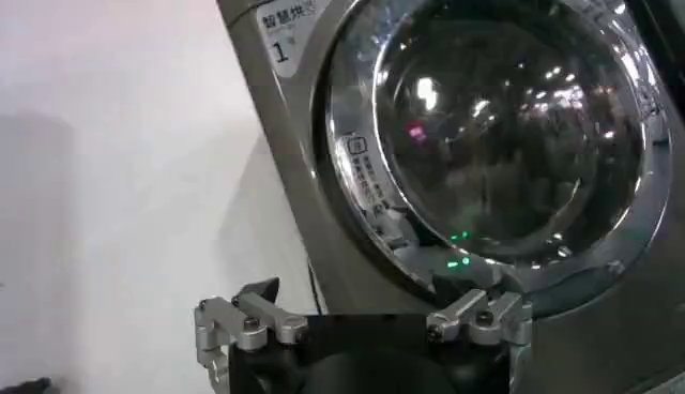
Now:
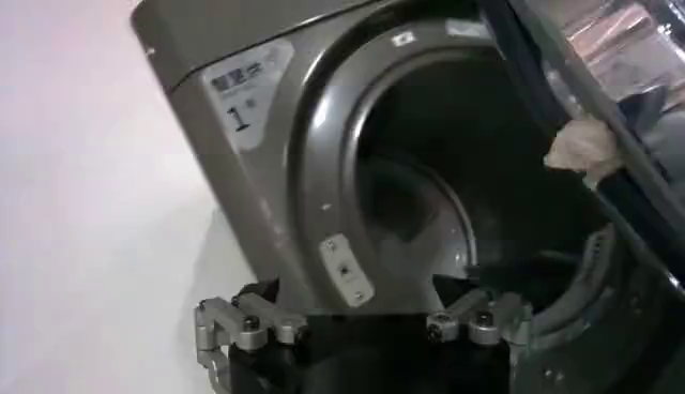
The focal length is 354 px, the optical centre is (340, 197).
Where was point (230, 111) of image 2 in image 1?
[274, 45]
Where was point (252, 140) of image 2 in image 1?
[289, 71]
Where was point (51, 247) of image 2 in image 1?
[126, 150]
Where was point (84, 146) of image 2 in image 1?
[154, 65]
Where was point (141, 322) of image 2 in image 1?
[192, 222]
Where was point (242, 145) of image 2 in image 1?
[281, 74]
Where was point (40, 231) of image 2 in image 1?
[117, 136]
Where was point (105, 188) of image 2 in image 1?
[170, 106]
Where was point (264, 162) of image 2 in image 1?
[296, 89]
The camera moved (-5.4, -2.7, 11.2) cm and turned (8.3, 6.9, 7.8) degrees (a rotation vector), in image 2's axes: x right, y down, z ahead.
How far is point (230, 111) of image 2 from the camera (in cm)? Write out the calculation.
Same point in image 1: (274, 45)
Lens distortion: small
Corrected for the turn = (274, 45) rotated by (-8.3, -6.9, -7.8) degrees = (217, 111)
Disparity in x = 217 - 230 = -13 px
Pixels from centre = 217 - 340 = -123 px
Depth = (focal length * move right - pixels from centre * move ahead) / disparity = (354 * (-5.4) - (-123) * 11.2) / (-13) = (-1911.6 - (-1377.6)) / (-13) = -534 / (-13) = 41.1 cm
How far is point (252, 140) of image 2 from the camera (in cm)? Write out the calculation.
Same point in image 1: (289, 71)
Lens distortion: small
Corrected for the turn = (289, 71) rotated by (-8.3, -6.9, -7.8) degrees = (234, 134)
Disparity in x = 234 - 252 = -18 px
Pixels from centre = 234 - 340 = -106 px
Depth = (focal length * move right - pixels from centre * move ahead) / disparity = (354 * (-5.4) - (-106) * 11.2) / (-18) = (-1911.6 - (-1187.2)) / (-18) = -724.4 / (-18) = 40.2 cm
